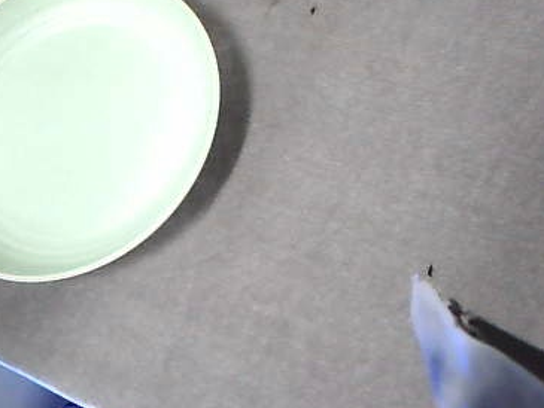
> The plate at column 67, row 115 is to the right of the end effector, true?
no
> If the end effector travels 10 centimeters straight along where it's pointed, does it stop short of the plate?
yes
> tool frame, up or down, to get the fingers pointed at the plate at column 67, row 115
down
